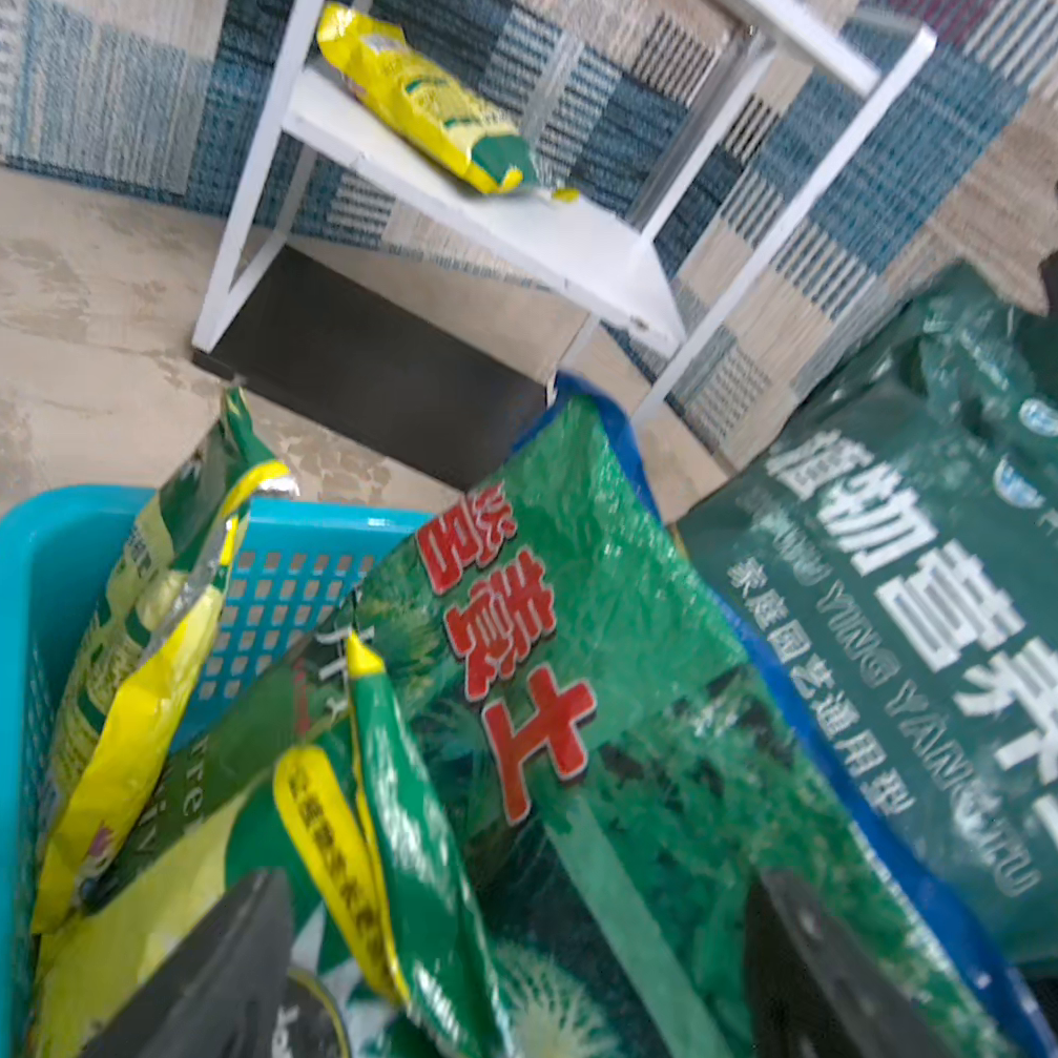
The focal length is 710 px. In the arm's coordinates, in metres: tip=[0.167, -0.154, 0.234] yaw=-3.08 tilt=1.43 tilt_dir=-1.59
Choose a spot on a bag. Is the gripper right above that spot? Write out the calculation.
Bag: at (148, 641)
Going straight down, the gripper lands: below the picture
Error right in the picture ≈ -0.067 m
Error up in the picture ≈ 0.085 m
Picture right, in the arm's axes = (cos(yaw), sin(yaw)) = (cos(-3.08), sin(-3.08)) = (-0.998, -0.062)
Picture up, in the arm's axes = (-sin(yaw), cos(yaw)) = (0.062, -0.998)
Move = error right × picture right + error up × picture up = -0.067 × (-0.998, -0.062) + 0.085 × (0.062, -0.998) = (0.072, -0.081) m
Goal = tip + move = (0.167, -0.154) + (0.072, -0.081) = (0.239, -0.235) m
Length of the move = √(0.072² + (-0.081)²) = 0.108 m
Lined up (within 0.02 m)? 0.108 ≥ 0.02, so no
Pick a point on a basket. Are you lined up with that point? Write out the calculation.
Basket: at (309, 554)
Going straight down, the gripper lands: below the picture
Error right in the picture ≈ -0.032 m
Error up in the picture ≈ 0.181 m
Picture right, in the arm's axes = (cos(yaw), sin(yaw)) = (cos(-3.08), sin(-3.08)) = (-0.998, -0.062)
Picture up, in the arm's axes = (-sin(yaw), cos(yaw)) = (0.062, -0.998)
Move = error right × picture right + error up × picture up = -0.032 × (-0.998, -0.062) + 0.181 × (0.062, -0.998) = (0.043, -0.179) m
Goal = tip + move = (0.167, -0.154) + (0.043, -0.179) = (0.210, -0.333) m
Length of the move = √(0.043² + (-0.179)²) = 0.184 m
Lined up (within 0.02 m)? 0.184 ≥ 0.02, so no
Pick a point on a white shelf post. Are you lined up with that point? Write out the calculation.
White shelf post: at (905, 71)
Going straight down, the gripper lands: below the picture
Error right in the picture ≈ 0.154 m
Error up in the picture ≈ 0.380 m
Picture right, in the arm's axes = (cos(yaw), sin(yaw)) = (cos(-3.08), sin(-3.08)) = (-0.998, -0.062)
Picture up, in the arm's axes = (-sin(yaw), cos(yaw)) = (0.062, -0.998)
Move = error right × picture right + error up × picture up = 0.154 × (-0.998, -0.062) + 0.380 × (0.062, -0.998) = (-0.130, -0.389) m
Goal = tip + move = (0.167, -0.154) + (-0.130, -0.389) = (0.037, -0.543) m
Length of the move = √((-0.130)² + (-0.389)²) = 0.410 m
Lined up (within 0.02 m)? 0.410 ≥ 0.02, so no
